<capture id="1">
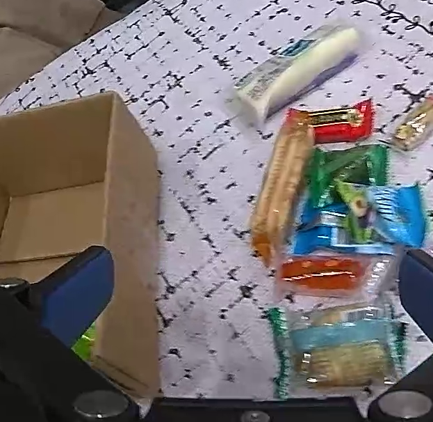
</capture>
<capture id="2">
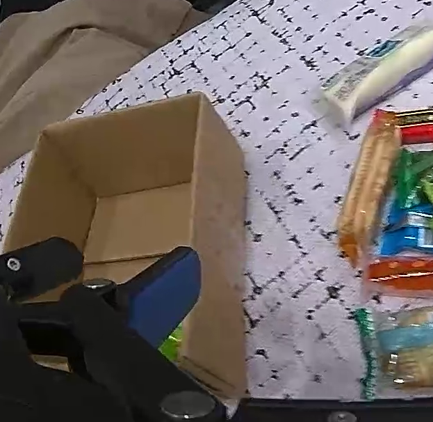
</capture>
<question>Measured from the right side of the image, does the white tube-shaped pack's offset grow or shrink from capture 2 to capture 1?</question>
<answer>grow</answer>
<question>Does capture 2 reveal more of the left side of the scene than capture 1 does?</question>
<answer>yes</answer>
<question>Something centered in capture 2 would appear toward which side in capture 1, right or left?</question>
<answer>left</answer>
